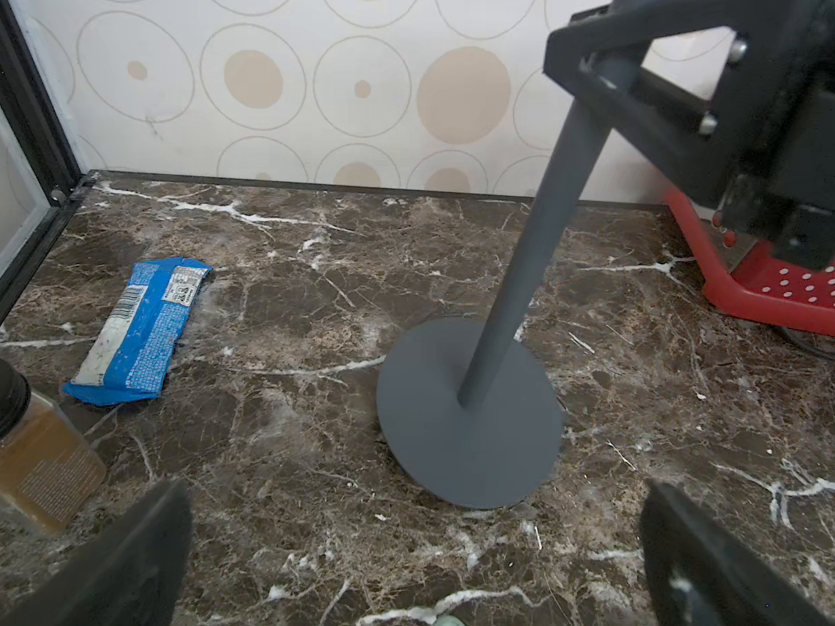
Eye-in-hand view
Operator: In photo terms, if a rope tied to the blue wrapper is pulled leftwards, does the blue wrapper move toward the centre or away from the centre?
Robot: away from the centre
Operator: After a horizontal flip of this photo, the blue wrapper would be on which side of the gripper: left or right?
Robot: right
